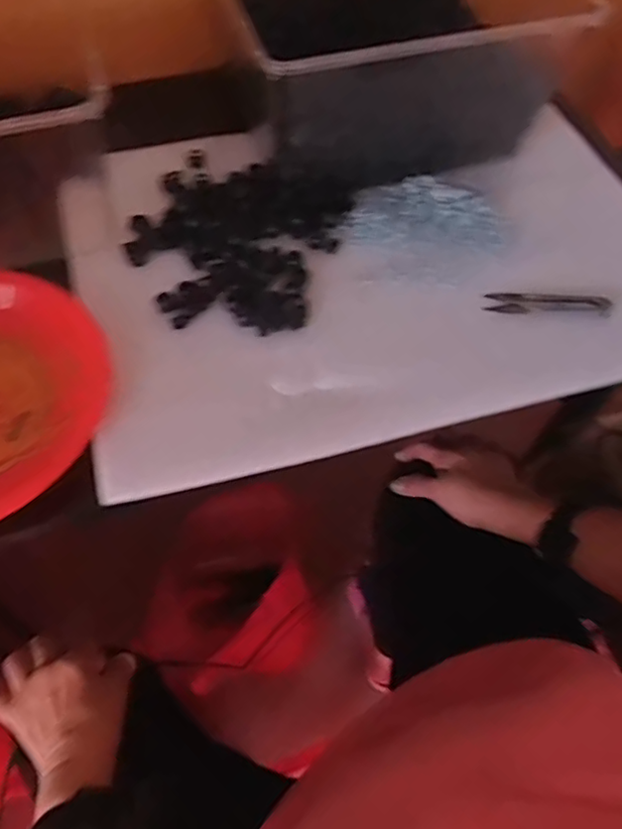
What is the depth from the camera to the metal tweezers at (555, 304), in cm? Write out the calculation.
Opposite edges: (484, 306), (612, 306)
True size across the view: about 10.7 cm
Apparent size = 612 - 484 = 128 px
Focal length: about 630 px
Distance from the camera = focal length * true size / apparent size = 630 * 10.7 / 128 = 52.7 cm
